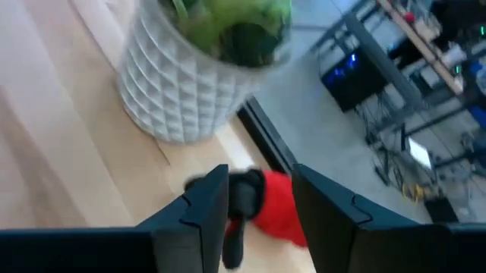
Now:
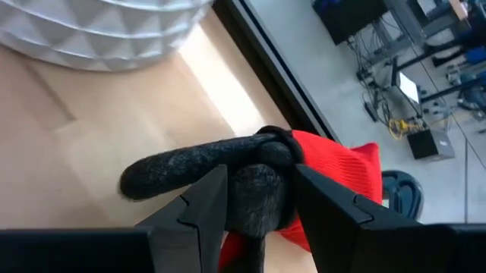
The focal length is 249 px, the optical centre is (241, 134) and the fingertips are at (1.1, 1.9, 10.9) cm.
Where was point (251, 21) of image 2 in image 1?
[259, 124]
